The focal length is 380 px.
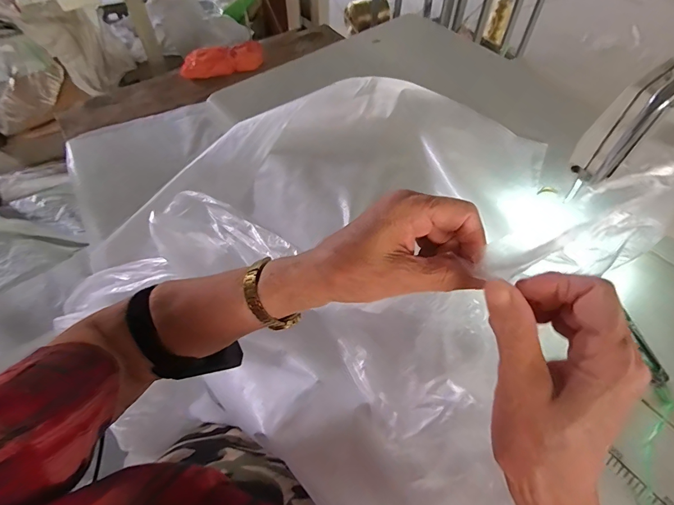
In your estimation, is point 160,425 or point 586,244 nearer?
point 586,244

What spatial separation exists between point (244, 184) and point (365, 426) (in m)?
0.401

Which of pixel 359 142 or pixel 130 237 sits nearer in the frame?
pixel 359 142

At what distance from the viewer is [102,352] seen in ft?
0.947

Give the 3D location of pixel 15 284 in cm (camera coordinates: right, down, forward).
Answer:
(-104.7, 10.5, 123.4)

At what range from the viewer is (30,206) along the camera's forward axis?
1.373 metres

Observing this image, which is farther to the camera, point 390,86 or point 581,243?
point 390,86

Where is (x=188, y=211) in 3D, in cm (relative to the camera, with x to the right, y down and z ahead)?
(-23.9, -6.6, 61.0)

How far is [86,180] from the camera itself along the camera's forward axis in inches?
42.52

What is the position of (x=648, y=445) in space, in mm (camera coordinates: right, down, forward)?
(277, 171, 336)

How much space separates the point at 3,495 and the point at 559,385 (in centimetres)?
29.1

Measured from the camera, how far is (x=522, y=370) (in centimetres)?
18.6

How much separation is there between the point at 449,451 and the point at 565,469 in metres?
0.156

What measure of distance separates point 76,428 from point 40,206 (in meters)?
1.467

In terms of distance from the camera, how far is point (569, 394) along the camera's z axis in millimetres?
180

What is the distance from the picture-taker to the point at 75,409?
0.812ft

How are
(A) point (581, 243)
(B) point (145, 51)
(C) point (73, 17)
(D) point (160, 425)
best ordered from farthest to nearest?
(B) point (145, 51) > (C) point (73, 17) > (D) point (160, 425) > (A) point (581, 243)

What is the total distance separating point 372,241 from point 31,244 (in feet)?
5.086

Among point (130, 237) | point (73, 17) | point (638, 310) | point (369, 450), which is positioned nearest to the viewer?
point (369, 450)

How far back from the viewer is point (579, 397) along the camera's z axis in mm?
177

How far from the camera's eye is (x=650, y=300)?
1.352ft

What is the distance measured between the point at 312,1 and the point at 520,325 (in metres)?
1.701

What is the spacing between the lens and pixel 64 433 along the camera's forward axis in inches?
9.38
